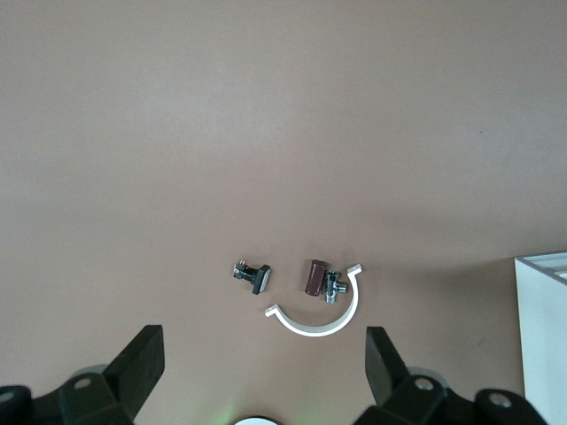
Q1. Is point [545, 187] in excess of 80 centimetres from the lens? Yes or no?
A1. No

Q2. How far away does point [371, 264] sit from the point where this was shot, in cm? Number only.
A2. 63.1

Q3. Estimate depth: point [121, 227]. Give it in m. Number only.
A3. 0.670

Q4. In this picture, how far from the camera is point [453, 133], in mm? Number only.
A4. 579

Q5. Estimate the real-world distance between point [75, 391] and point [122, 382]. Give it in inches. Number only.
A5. 0.6

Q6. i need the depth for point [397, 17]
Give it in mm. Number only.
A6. 557

